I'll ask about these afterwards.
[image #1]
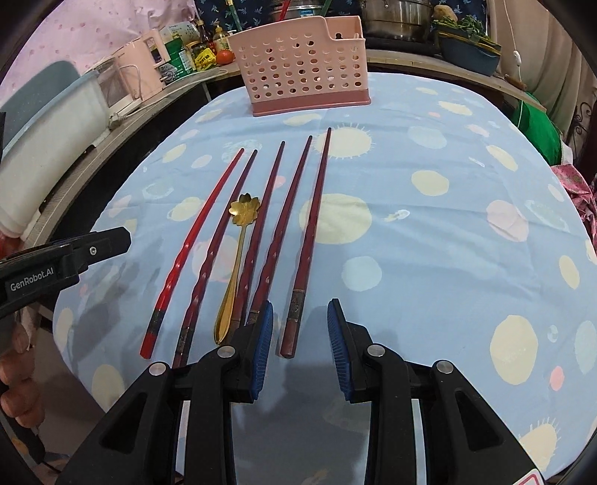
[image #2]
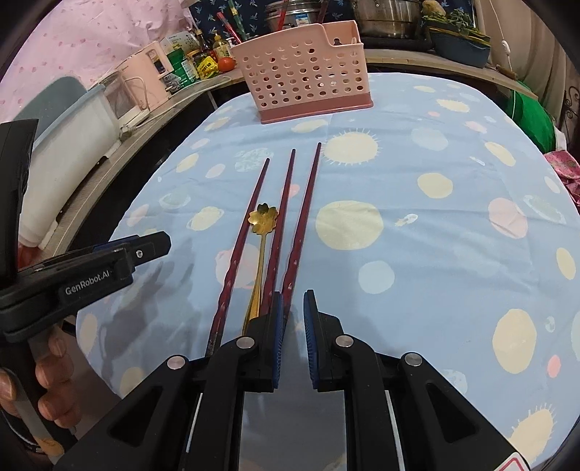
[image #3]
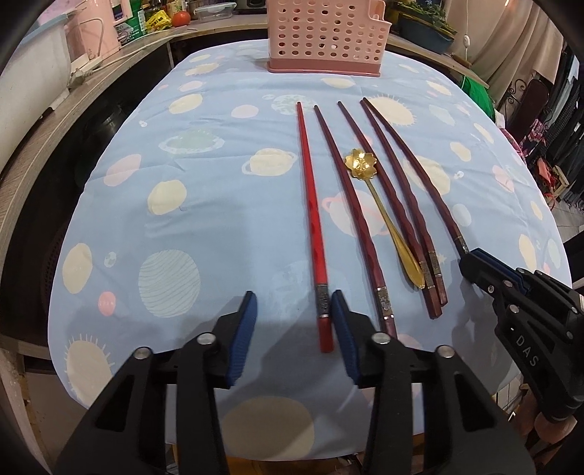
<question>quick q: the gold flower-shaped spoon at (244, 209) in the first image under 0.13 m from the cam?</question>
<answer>no</answer>
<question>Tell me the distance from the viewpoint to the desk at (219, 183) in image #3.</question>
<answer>about 0.164 m</answer>
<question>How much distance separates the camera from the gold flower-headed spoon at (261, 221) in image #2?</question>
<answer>about 0.191 m</answer>
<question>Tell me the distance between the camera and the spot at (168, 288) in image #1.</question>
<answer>about 0.159 m</answer>
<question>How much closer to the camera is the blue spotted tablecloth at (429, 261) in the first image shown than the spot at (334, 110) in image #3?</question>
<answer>0.084 m</answer>
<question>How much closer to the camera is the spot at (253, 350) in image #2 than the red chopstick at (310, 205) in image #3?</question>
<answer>0.083 m</answer>
